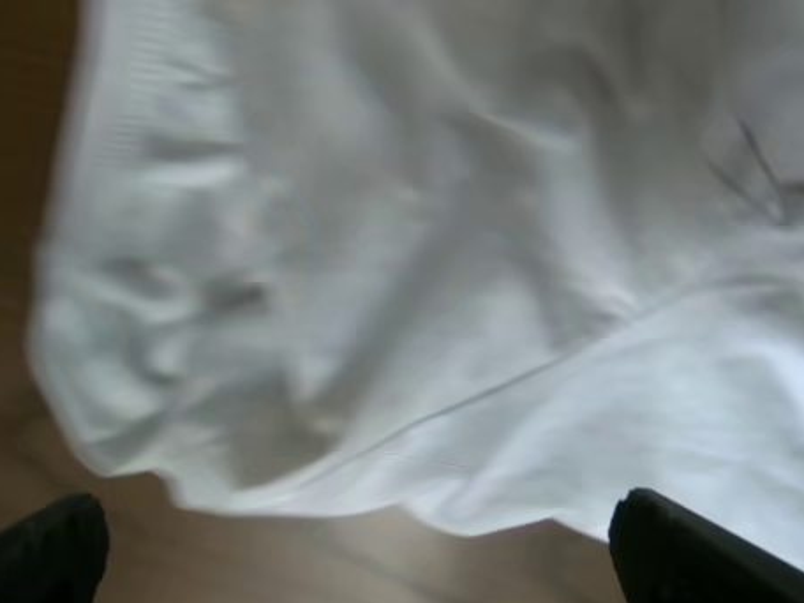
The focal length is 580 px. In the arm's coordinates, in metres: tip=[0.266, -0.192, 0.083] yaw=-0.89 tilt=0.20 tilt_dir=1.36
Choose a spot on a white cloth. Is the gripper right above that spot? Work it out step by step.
White cloth: at (480, 263)
Spot straight below the gripper: (389, 365)
Gap right in the picture ≈ 0.024 m
Gap up in the picture ≈ 0.027 m
Picture right, in the arm's axes = (cos(yaw), sin(yaw)) = (cos(-0.89), sin(-0.89)) = (0.629, -0.777)
Picture up, in the arm's axes = (-sin(yaw), cos(yaw)) = (0.777, 0.629)
Move = gap right * picture right + gap up * picture up = 0.024 * (0.629, -0.777) + 0.027 * (0.777, 0.629) = (0.036, -0.002) m
Goal = tip + move = (0.266, -0.192) + (0.036, -0.002) = (0.302, -0.194) m
Length of the move = sqrt(0.036^2 + (-0.002)^2) = 0.036 m
Lined up (within 0.02 m)? 0.036 >= 0.02, so no
